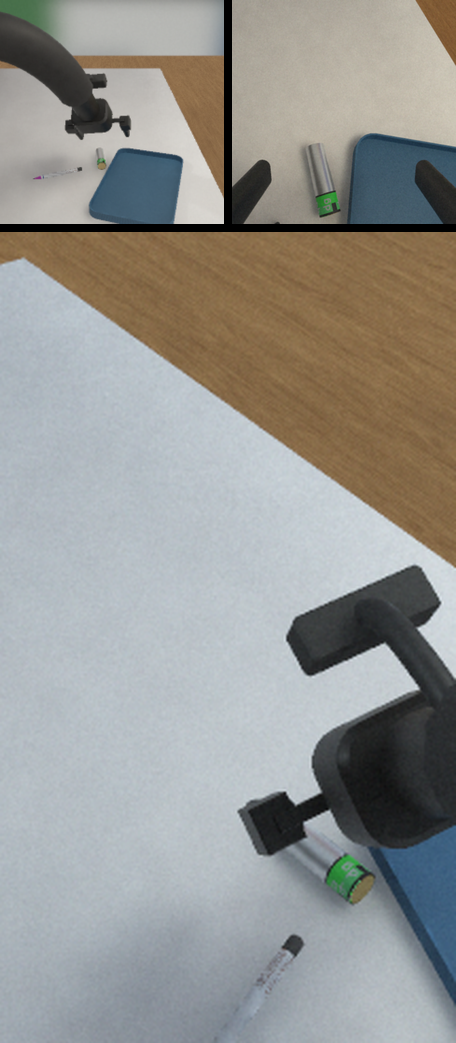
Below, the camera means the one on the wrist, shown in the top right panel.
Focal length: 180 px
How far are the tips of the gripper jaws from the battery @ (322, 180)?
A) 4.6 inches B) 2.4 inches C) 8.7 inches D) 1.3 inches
B
